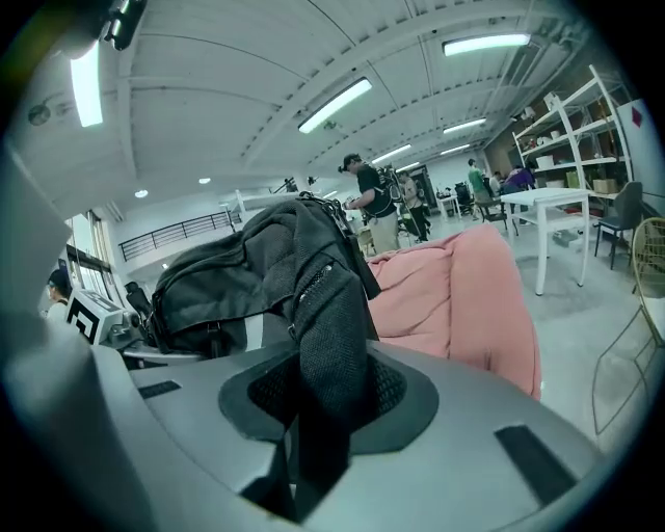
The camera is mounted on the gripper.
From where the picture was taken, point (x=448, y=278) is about 33.6 centimeters away.
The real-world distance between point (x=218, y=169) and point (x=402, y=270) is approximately 368.0 centimeters.
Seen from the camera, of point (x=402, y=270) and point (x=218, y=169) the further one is point (x=218, y=169).
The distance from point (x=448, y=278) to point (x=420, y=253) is 9.9 centimeters.
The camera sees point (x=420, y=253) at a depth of 38.9 centimeters.
